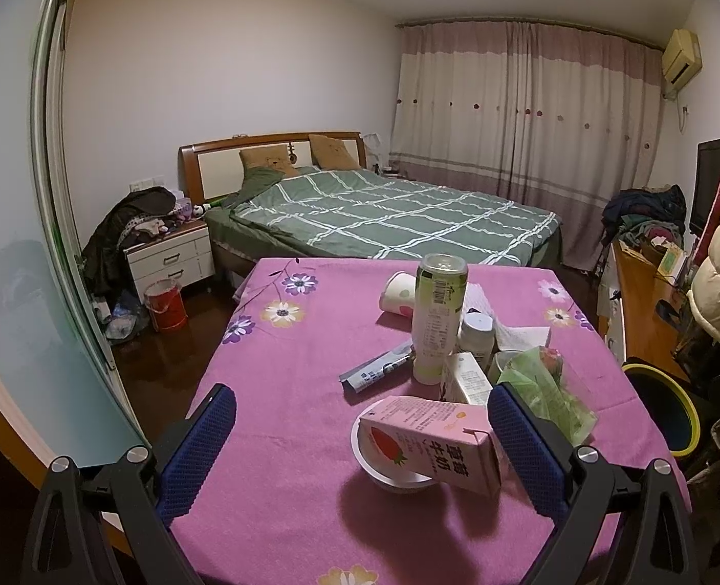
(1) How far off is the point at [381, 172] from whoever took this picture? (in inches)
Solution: Around 136.8 inches.
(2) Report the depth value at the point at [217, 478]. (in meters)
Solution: Around 0.238 meters.
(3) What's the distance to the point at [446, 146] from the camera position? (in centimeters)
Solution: Around 312.0 centimeters.
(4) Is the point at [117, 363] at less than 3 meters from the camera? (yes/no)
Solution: Yes.
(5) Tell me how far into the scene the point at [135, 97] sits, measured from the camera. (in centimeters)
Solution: Around 142.6 centimeters.
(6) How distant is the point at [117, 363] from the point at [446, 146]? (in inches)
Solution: Around 139.2 inches.
